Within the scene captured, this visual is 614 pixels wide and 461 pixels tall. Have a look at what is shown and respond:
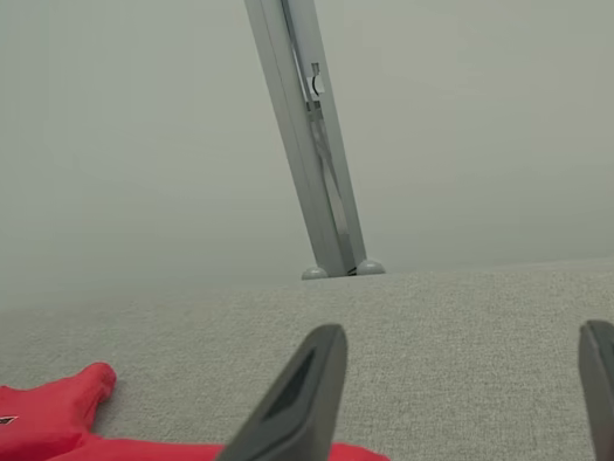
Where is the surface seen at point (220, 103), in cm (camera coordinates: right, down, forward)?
(-9.9, -15.2, 76.8)

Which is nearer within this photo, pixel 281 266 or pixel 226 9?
pixel 226 9

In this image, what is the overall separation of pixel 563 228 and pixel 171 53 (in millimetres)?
522

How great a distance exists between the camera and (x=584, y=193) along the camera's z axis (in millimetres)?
676

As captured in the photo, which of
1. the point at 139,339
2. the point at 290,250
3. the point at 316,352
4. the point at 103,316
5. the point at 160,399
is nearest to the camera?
the point at 316,352

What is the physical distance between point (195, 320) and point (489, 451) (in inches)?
10.85

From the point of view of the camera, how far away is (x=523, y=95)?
2.147ft

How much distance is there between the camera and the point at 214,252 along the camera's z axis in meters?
0.866

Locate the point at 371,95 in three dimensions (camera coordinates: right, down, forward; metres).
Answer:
(0.078, -0.162, 0.715)

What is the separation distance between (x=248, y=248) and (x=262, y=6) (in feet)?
1.025

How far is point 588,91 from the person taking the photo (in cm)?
62.8

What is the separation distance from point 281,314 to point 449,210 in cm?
36.4

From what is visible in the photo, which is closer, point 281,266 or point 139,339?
point 139,339

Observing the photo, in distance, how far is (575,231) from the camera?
69.9cm

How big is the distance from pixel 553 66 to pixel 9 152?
0.709 meters

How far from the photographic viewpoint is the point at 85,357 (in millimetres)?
454

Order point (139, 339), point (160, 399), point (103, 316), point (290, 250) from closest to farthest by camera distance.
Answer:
point (160, 399)
point (139, 339)
point (103, 316)
point (290, 250)

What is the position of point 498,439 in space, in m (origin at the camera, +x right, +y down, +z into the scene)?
(0.093, 0.104, 0.268)

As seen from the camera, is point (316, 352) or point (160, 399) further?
point (160, 399)

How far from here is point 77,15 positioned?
774mm

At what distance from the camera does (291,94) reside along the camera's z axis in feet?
2.439

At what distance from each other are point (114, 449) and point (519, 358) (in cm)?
21.7

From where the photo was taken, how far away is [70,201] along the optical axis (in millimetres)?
893
